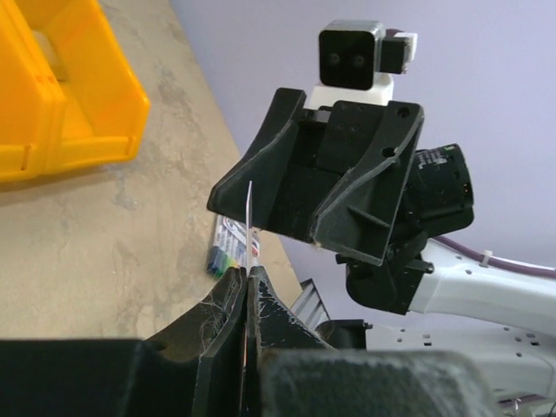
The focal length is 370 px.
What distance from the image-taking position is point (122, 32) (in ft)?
1.778

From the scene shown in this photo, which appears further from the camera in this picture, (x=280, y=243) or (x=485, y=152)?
(x=280, y=243)

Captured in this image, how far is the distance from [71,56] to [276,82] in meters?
0.395

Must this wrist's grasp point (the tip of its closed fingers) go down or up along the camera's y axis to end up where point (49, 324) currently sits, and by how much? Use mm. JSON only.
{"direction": "down", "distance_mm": 64}

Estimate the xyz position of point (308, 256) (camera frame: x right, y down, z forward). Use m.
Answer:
(0.062, 0.098, 0.758)

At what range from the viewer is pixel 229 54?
0.732m

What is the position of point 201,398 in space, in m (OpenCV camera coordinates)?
(-0.010, 0.025, 0.049)

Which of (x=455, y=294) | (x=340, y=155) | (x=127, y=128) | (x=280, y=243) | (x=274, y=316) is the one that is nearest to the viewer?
(x=274, y=316)

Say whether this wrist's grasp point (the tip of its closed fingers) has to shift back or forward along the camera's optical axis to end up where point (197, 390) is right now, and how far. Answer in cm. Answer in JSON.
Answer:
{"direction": "back", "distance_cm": 10.0}

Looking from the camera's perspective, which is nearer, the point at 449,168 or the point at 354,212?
the point at 354,212

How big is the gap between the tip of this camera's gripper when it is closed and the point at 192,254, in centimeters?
34.5

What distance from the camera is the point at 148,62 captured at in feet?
1.878

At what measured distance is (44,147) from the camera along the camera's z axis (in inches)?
11.26

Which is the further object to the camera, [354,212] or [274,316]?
[354,212]

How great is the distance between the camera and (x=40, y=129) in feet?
0.904

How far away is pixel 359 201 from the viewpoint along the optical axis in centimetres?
20.9

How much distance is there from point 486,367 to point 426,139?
388mm

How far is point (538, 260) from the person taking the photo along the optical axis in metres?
0.612

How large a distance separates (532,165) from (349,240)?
537 millimetres

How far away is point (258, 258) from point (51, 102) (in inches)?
15.79

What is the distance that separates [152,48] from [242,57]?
0.186m

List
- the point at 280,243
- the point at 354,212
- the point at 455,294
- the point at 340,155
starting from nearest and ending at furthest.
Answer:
the point at 354,212 < the point at 340,155 < the point at 455,294 < the point at 280,243

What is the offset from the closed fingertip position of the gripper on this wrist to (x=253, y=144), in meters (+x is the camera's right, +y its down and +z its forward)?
(-0.003, -0.065, 0.082)

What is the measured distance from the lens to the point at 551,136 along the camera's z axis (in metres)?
0.579

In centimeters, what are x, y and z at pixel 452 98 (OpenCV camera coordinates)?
(28.4, -17.9, 61.5)

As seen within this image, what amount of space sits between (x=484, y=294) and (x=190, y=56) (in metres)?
0.635

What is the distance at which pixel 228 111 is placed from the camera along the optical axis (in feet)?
2.464
